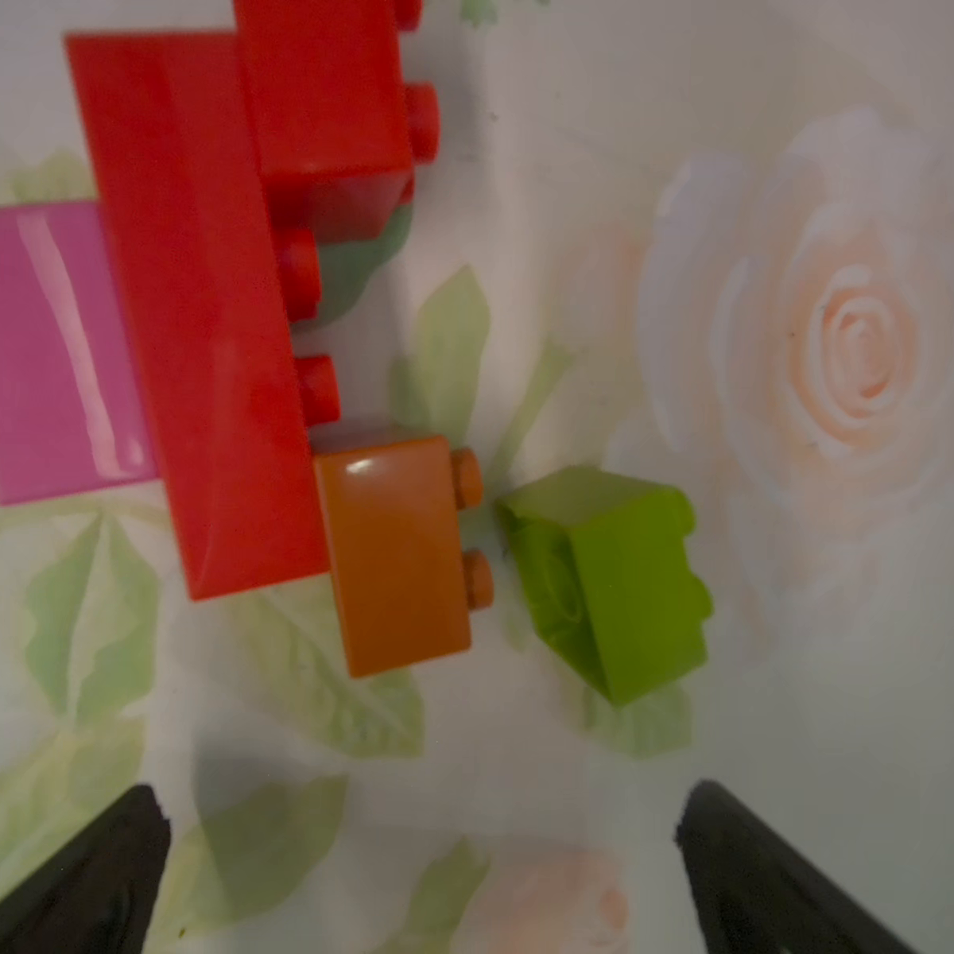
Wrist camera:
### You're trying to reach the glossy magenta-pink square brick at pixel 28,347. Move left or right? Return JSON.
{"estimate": "left"}

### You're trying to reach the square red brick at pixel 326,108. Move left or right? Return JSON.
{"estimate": "left"}

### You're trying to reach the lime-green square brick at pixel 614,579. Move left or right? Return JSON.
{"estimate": "right"}

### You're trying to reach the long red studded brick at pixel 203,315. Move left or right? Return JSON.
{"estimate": "left"}

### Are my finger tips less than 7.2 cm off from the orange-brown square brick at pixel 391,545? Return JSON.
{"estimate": true}

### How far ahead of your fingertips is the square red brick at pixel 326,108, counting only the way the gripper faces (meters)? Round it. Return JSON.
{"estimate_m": 0.02}

